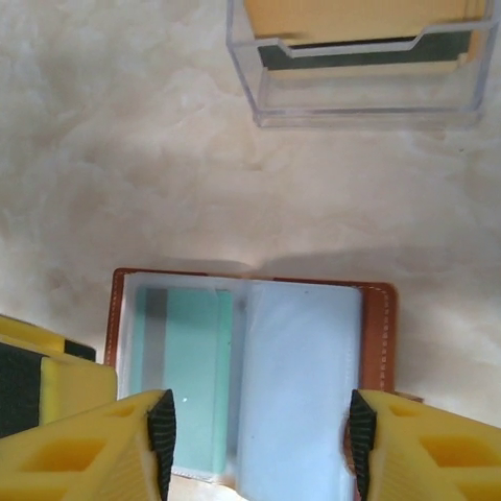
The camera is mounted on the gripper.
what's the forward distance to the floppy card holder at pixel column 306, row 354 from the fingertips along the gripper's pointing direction 0.076 m
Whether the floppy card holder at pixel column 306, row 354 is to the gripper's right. yes
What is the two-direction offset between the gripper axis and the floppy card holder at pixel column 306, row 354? right: 0.020 m; down: 0.046 m
